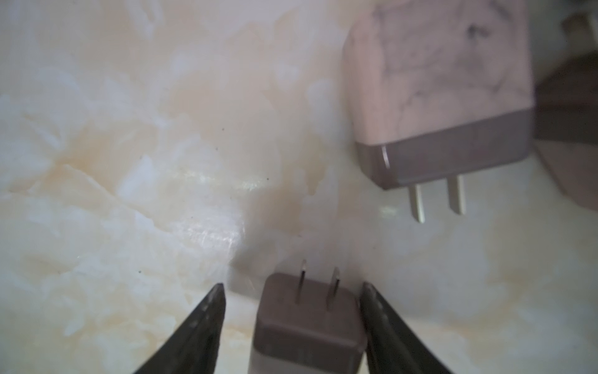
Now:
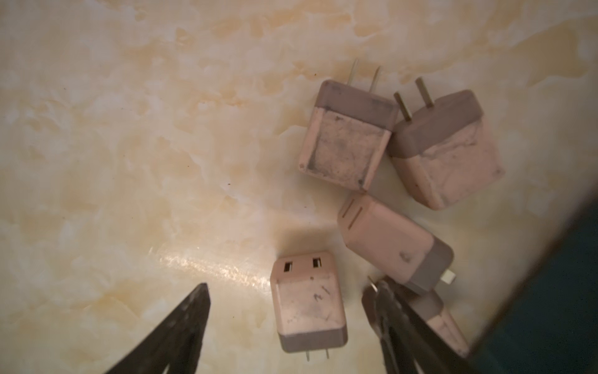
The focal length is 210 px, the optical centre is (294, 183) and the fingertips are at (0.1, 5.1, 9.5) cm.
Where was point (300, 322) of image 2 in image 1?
[429, 108]
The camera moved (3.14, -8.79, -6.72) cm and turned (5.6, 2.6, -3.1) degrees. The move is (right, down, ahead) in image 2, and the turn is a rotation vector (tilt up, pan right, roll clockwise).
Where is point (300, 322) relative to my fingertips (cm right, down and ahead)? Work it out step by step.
Match in image 1: (429, 108)
Lens distortion: small
Corrected for the turn = (429, 108) rotated by (-5.6, -2.6, 3.1) degrees = (416, 139)
Parallax in y = 139 - 322 = -183 px
Pixels from centre = 139 - 183 = -44 px
Depth = (focal length × move down - pixels from centre × move ahead) / parallax = (210 × (-8.79) - (-44) × (-6.72)) / (-183) = (-1845.9 - 295.68) / (-183) = -2141.58 / (-183) = 11.7 cm
Right of the camera ≈ 0.4 cm
Down from the camera ≈ 7.2 cm
Offset = (right, down, depth) - fingertips = (0.4, 7.2, 11.7) - (0.1, 5.1, 9.5) = (0.3, 2.1, 2.2) cm
If I closed now, would that point be between the fingertips? no
